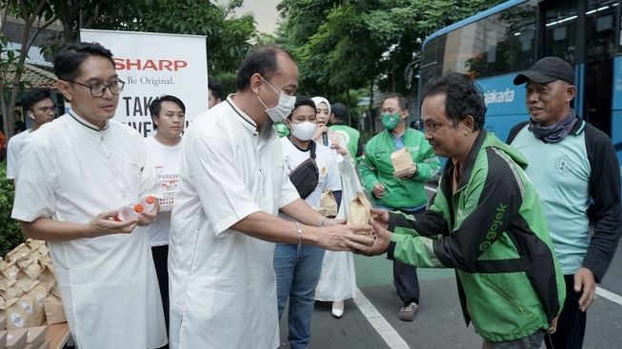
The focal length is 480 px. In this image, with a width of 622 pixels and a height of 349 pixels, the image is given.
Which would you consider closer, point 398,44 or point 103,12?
point 103,12

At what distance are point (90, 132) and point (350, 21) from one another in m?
14.1

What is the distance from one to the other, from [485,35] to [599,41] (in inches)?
110

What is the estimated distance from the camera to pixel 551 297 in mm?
1853

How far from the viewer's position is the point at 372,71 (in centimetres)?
1848

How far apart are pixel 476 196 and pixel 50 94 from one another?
504 centimetres

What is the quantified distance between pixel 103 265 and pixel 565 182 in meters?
2.15

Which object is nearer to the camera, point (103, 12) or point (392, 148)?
point (392, 148)

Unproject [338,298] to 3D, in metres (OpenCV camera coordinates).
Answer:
(0.24, 1.09, 4.19)

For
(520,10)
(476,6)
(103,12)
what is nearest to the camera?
(103,12)

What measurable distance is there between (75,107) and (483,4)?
14.7 metres

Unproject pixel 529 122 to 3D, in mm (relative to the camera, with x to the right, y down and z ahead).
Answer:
(1180, -281, 2588)

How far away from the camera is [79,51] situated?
81.4 inches

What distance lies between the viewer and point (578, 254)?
2352 mm

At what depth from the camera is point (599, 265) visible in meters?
2.23

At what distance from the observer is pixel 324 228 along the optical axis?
1.96 m

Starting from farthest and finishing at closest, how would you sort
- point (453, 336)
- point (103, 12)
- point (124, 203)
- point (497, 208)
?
1. point (103, 12)
2. point (453, 336)
3. point (124, 203)
4. point (497, 208)

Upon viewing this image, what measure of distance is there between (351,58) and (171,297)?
1620 cm

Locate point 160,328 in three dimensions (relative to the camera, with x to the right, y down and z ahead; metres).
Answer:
(-0.71, 0.73, 2.27)

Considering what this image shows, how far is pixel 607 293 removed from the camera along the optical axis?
4.38m

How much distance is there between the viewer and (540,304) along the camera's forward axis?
186 centimetres

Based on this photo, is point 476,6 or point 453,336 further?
point 476,6

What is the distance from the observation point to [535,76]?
235 cm
